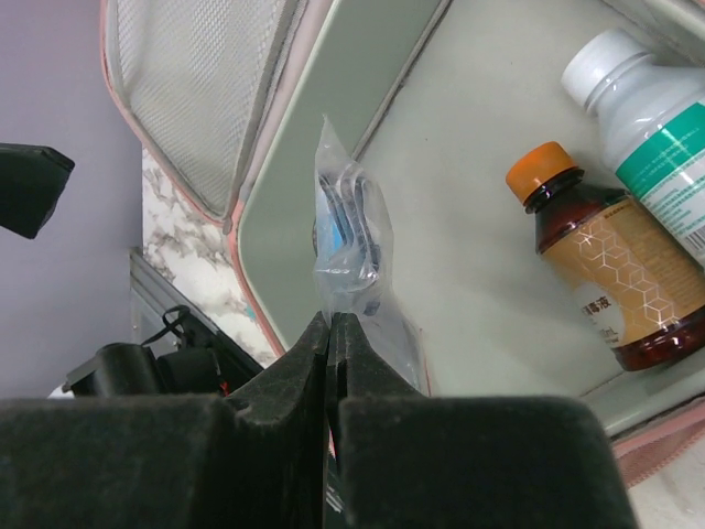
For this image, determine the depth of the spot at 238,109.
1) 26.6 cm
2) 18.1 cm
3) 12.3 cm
1)
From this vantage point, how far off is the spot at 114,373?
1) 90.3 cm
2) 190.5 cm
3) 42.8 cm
3)
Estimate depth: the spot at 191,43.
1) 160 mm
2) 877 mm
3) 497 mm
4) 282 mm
4)
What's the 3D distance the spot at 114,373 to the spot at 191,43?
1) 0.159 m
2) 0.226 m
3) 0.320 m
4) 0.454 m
3)
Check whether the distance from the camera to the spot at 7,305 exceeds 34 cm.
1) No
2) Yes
2)
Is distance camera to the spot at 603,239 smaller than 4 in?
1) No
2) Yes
1)
